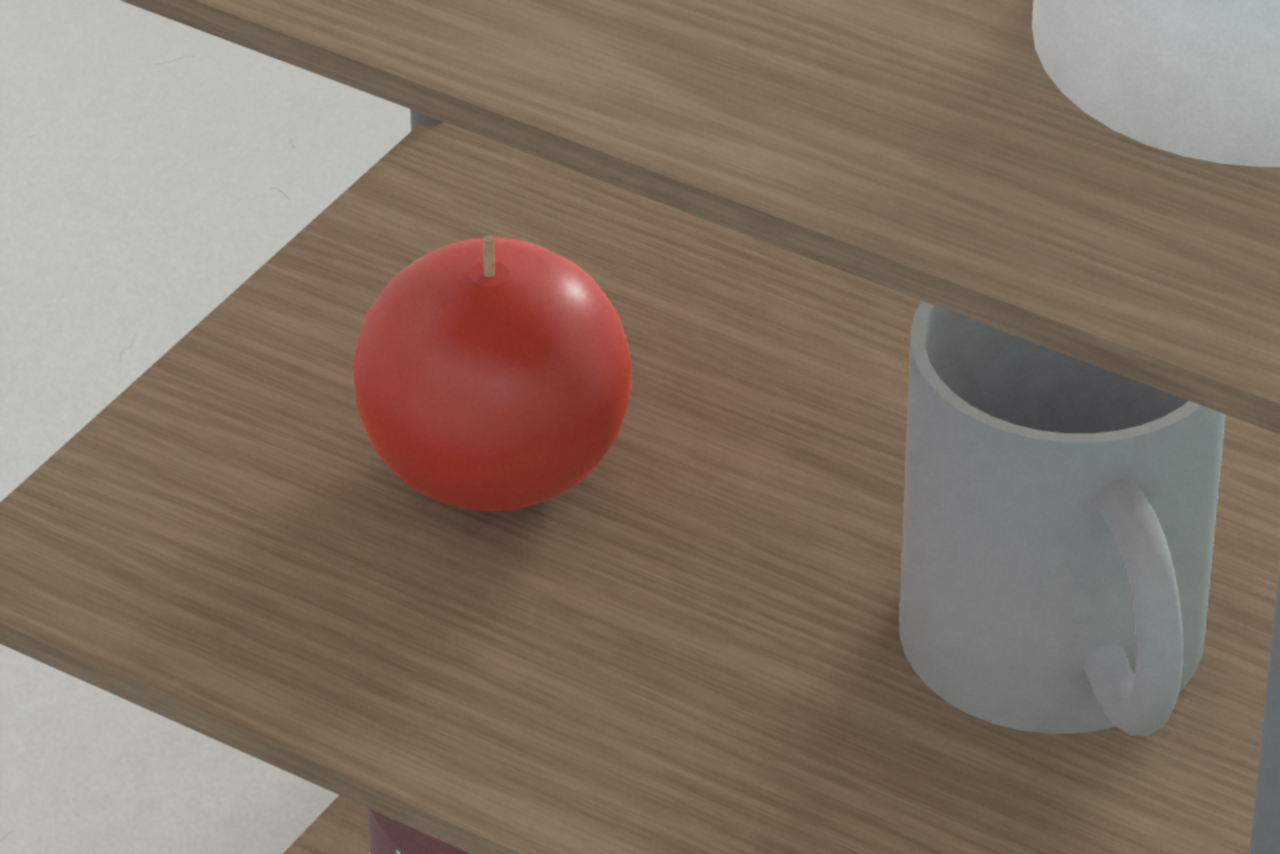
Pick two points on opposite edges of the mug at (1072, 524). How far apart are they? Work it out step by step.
Physical size ≈ 6.9 cm
Edge pixels: (903, 509), (1213, 538)
Size in pixels = √((1213 - 903)² + (538 - 509)²) = 311 px
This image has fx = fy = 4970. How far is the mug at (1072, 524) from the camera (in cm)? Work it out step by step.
Distance from the camera = focal length × physical size / size in pixels = 4970 × 6.9 / 311 = 110.3 cm
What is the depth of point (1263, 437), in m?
1.199
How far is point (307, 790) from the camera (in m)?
1.405
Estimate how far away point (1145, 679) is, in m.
1.063
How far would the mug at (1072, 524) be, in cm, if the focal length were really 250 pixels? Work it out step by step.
Distance from the camera = focal length × physical size / size in pixels = 250 × 6.9 / 311 = 5.5 cm
